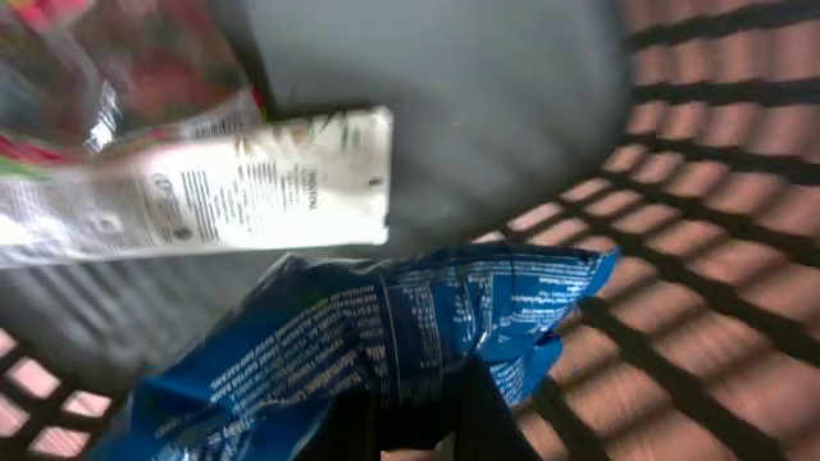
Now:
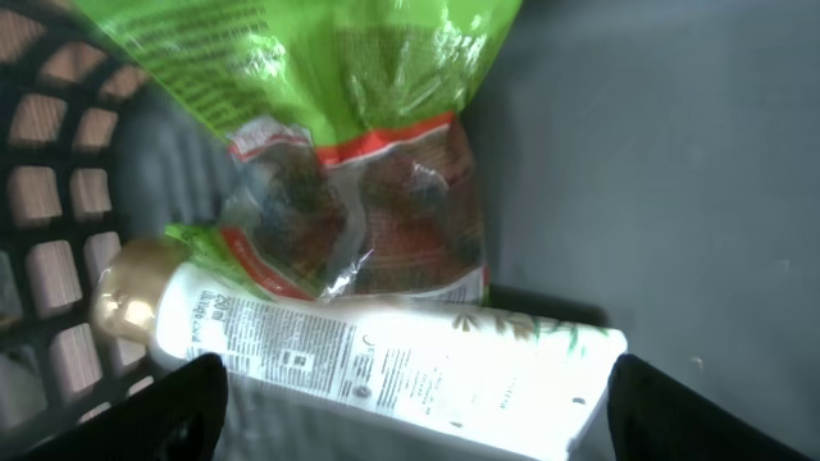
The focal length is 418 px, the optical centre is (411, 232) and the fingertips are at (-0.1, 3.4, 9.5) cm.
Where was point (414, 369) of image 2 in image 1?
[217, 195]
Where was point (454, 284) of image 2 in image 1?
[221, 108]
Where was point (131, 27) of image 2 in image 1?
out of view
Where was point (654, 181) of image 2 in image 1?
out of view
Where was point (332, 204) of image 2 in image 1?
[62, 64]
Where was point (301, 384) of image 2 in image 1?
[124, 246]
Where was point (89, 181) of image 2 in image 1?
out of view
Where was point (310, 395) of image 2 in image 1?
[139, 253]
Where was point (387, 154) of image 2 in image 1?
out of view
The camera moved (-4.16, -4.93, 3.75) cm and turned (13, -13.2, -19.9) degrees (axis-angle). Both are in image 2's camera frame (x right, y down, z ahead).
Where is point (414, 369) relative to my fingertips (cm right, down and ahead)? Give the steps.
Same point in image 1: (217, 195)
Lens distortion: small
Corrected for the turn = (217, 195) rotated by (-13, 13.2, 19.9) degrees = (330, 245)
Shift in y = 245 - 369 = -124 px
Pixels from centre = 245 - 232 = 13 px
Depth = (focal length · move down - pixels from centre · move ahead) / shift = (418 · (-4.93) - 13 · 3.75) / (-124) = (-2060.74 - 48.75) / (-124) = -2109.49 / (-124) = 17.0 cm
Right of the camera = (x - centre x) · depth / focal length = (414 - 411) · 17.0 / 418 = 0.1 cm
Down from the camera = (y - centre y) · depth / focal length = (369 - 232) · 17.0 / 418 = 5.6 cm
From the fingertips = (right, down, depth) - fingertips = (0.1, 5.6, 17.0) - (-0.1, 3.4, 9.5) = (0.2, 2.2, 7.5) cm
Would closing now pinch that exact spot? no
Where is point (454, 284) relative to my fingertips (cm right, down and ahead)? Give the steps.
Same point in image 1: (221, 108)
Lens distortion: small
Corrected for the turn = (221, 108) rotated by (-13, 13.2, 19.9) degrees = (364, 174)
Shift in y = 174 - 284 = -110 px
Pixels from centre = 174 - 232 = -58 px
Depth = (focal length · move down - pixels from centre · move ahead) / shift = (418 · (-4.93) - (-58) · 3.75) / (-110) = (-2060.74 - (-217.5)) / (-110) = -1843.24 / (-110) = 16.8 cm
Right of the camera = (x - centre x) · depth / focal length = (454 - 411) · 16.8 / 418 = 1.7 cm
Down from the camera = (y - centre y) · depth / focal length = (284 - 232) · 16.8 / 418 = 2.1 cm
From the fingertips = (right, down, depth) - fingertips = (1.7, 2.1, 16.8) - (-0.1, 3.4, 9.5) = (1.8, -1.3, 7.3) cm
Would closing now pinch that exact spot? no
